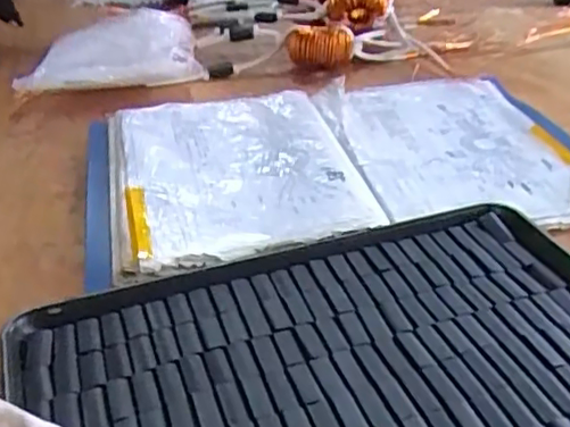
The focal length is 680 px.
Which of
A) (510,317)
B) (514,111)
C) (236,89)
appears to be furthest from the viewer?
(236,89)

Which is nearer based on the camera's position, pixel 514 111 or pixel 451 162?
pixel 451 162

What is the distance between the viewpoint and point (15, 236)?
575 mm

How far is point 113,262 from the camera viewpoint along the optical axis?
53.2cm

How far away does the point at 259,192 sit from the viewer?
599 millimetres

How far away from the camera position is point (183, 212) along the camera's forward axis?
56.9 cm

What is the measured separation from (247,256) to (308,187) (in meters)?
0.103

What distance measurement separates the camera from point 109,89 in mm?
819

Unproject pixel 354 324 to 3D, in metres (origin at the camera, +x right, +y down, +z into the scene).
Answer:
(0.046, 0.074, 0.450)

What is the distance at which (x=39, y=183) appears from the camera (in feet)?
2.213

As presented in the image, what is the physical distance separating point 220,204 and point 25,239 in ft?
0.537

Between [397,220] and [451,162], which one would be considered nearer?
[397,220]

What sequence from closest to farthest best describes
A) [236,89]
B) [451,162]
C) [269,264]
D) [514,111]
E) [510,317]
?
[510,317] → [269,264] → [451,162] → [514,111] → [236,89]

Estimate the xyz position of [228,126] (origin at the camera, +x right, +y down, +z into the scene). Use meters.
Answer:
(-0.059, -0.091, 0.713)

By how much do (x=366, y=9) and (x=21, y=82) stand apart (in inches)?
17.62

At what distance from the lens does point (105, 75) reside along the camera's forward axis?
0.799 metres

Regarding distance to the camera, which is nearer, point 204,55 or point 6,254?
point 6,254

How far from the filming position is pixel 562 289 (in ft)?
1.568

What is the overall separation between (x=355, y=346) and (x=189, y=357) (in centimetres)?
10.5

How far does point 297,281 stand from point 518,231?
0.604 ft

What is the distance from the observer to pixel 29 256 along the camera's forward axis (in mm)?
555

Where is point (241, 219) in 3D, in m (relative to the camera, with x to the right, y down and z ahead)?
(-0.036, 0.005, 0.565)

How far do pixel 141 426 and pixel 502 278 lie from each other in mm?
269
